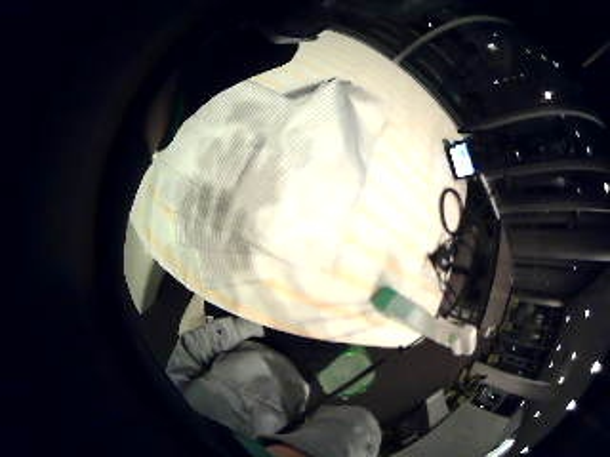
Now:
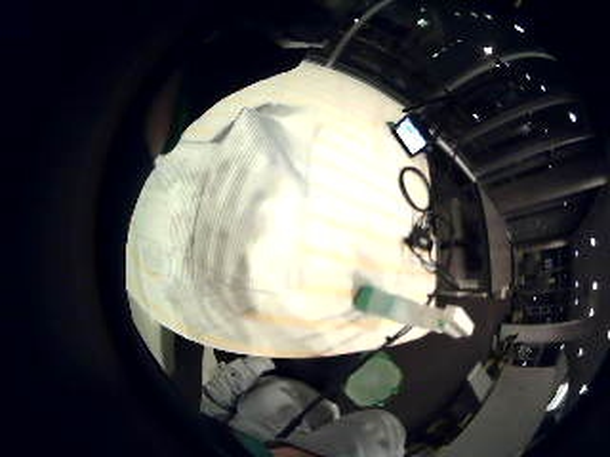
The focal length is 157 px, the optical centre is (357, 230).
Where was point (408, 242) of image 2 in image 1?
[432, 259]
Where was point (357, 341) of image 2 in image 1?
[358, 335]
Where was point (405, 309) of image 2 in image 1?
[420, 318]
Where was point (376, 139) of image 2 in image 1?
[430, 153]
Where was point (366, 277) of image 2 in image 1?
[390, 279]
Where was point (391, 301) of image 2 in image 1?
[411, 308]
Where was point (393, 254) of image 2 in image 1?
[415, 265]
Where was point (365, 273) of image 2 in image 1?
[389, 275]
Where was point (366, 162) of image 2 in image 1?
[418, 171]
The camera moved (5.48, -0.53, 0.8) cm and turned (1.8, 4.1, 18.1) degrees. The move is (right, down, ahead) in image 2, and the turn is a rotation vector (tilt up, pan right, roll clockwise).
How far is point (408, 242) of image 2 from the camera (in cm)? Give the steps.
In image 1: (432, 259)
Lens distortion: too large to triangulate
Depth ~ 37.6 cm
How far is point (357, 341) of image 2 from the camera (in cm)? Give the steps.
In image 1: (358, 335)
Lens distortion: too large to triangulate
Depth ~ 27.5 cm
